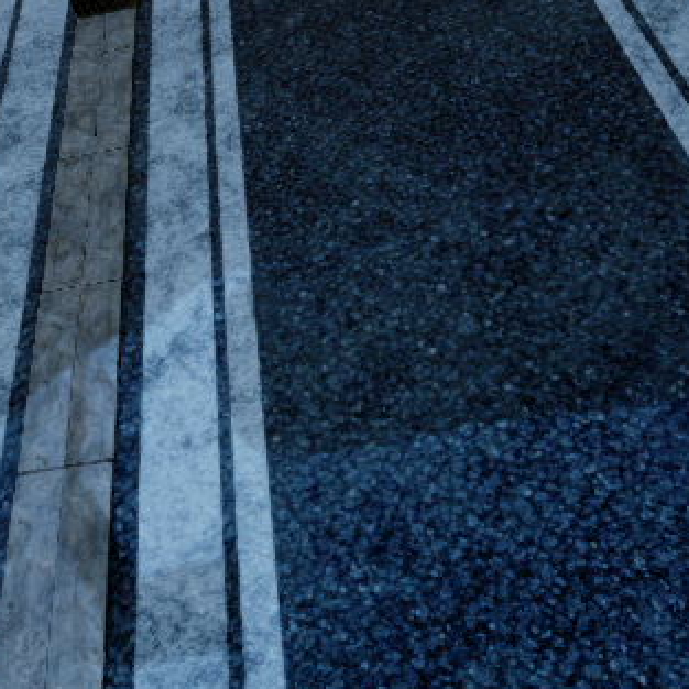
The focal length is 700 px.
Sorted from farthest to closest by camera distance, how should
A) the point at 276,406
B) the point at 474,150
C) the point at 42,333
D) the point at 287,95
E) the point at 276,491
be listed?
1. the point at 287,95
2. the point at 474,150
3. the point at 42,333
4. the point at 276,406
5. the point at 276,491

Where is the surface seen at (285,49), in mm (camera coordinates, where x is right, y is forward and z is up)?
(-490, 5525, 2375)

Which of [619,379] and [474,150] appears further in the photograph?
[474,150]

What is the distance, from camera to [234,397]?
3.94m

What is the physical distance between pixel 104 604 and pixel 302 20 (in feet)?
15.2

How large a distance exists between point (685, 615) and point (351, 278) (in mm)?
2376

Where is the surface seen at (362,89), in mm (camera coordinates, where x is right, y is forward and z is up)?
(117, 5184, 1909)

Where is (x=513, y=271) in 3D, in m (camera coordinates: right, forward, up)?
(0.98, 4.21, 0.44)

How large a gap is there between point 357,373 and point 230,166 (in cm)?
193

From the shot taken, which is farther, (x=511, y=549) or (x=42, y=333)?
(x=42, y=333)

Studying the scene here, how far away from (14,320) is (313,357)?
2009mm

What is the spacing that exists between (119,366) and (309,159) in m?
1.94

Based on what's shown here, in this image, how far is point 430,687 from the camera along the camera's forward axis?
313cm

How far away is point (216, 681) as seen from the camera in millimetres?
3206

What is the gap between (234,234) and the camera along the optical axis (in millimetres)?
4567

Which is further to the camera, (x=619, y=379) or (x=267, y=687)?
(x=619, y=379)

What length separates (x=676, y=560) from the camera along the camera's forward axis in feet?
10.9

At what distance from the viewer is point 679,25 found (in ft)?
17.0

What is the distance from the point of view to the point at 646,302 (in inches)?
158

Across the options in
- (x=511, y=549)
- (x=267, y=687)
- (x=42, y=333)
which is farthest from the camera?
(x=42, y=333)

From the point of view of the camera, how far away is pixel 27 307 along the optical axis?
4455 mm

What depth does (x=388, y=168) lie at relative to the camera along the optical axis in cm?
474

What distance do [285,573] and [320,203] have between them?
2.37 meters
